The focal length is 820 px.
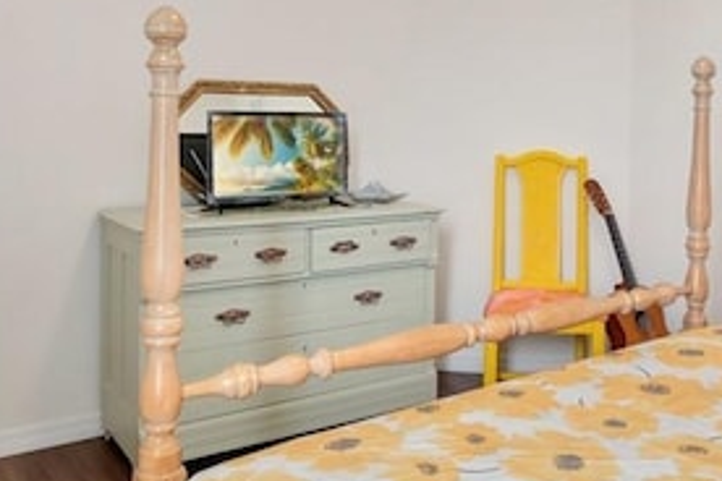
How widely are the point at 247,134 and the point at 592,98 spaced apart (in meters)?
1.52

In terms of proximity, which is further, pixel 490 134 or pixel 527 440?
pixel 490 134

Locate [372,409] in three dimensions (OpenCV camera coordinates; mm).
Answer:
(61, 607, 3176)

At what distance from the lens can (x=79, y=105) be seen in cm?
304

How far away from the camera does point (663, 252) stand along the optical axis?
11.2 feet

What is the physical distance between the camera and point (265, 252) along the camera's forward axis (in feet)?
9.42

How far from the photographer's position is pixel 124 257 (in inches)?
114

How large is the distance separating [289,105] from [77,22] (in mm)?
851

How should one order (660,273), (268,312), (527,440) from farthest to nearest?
(660,273)
(268,312)
(527,440)

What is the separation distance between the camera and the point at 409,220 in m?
3.15

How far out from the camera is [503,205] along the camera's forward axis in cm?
360

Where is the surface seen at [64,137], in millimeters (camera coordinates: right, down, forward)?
(-1029, -380, 3032)

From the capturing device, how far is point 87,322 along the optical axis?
10.4 feet

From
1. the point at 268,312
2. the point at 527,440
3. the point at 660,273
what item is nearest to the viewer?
the point at 527,440

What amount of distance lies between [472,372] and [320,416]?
0.97 metres

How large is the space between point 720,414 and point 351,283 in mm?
1701

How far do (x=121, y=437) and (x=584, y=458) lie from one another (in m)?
2.03

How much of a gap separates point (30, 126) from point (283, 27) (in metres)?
1.03

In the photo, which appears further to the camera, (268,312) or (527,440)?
(268,312)

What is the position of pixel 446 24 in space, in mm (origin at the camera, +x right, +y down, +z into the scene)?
(392, -991, 3644)

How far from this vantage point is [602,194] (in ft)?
11.4

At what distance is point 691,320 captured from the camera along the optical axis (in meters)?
2.25

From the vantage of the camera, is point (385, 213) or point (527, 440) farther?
point (385, 213)
